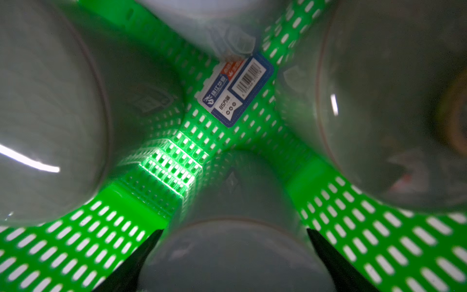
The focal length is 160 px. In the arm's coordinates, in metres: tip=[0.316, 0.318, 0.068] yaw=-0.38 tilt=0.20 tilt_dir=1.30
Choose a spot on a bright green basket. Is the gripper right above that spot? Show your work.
Bright green basket: at (404, 248)
Going straight down, the gripper lands at: (236, 189)
Error right in the image ≈ 0.082 m
Error up in the image ≈ 0.008 m (as if seen from straight overhead; perspective puts the point's pixel below the landing spot)
Image right, in the arm's axes = (cos(yaw), sin(yaw)) = (cos(-0.38), sin(-0.38)) = (0.929, -0.371)
Image up, in the arm's axes = (-sin(yaw), cos(yaw)) = (0.371, 0.929)
Move = error right × image right + error up × image up = 0.082 × (0.929, -0.371) + 0.008 × (0.371, 0.929) = (0.079, -0.023) m
Goal = tip + move = (0.316, 0.318) + (0.079, -0.023) = (0.395, 0.295) m
Length of the move = √(0.079² + (-0.023)²) = 0.082 m
Lined up (within 0.02 m)? 0.082 ≥ 0.02, so no
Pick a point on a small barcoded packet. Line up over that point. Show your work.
Small barcoded packet: at (237, 80)
Going straight down, the gripper lands at: (236, 189)
Error right in the image ≈ -0.001 m
Error up in the image ≈ 0.085 m
Image right, in the arm's axes = (cos(yaw), sin(yaw)) = (cos(-0.38), sin(-0.38)) = (0.929, -0.371)
Image up, in the arm's axes = (-sin(yaw), cos(yaw)) = (0.371, 0.929)
Move = error right × image right + error up × image up = -0.001 × (0.929, -0.371) + 0.085 × (0.371, 0.929) = (0.031, 0.079) m
Goal = tip + move = (0.316, 0.318) + (0.031, 0.079) = (0.347, 0.397) m
Length of the move = √(0.031² + 0.079²) = 0.085 m
Lined up before moving (within 0.02 m)? 0.085 ≥ 0.02, so no
